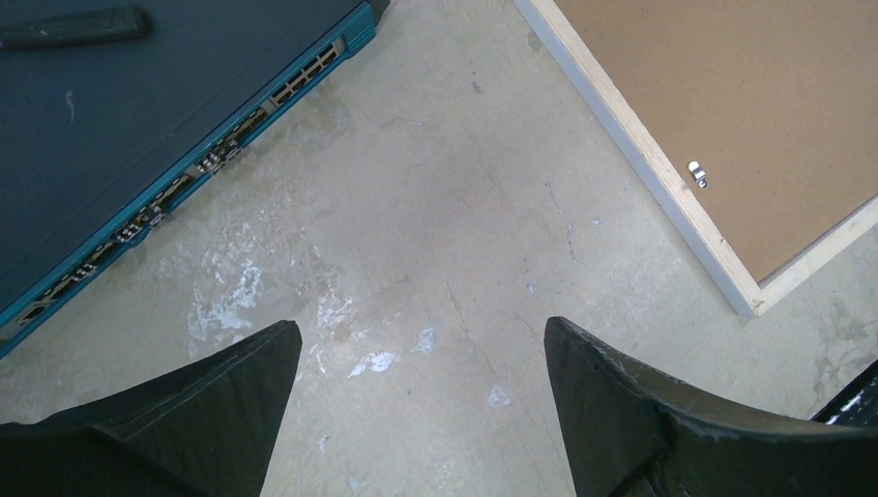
fingertip-to-brown backing board seen at (744, 77) lateral offset - right 237 mm
the brown backing board seen at (744, 77) axial distance ahead of gripper - 244 mm
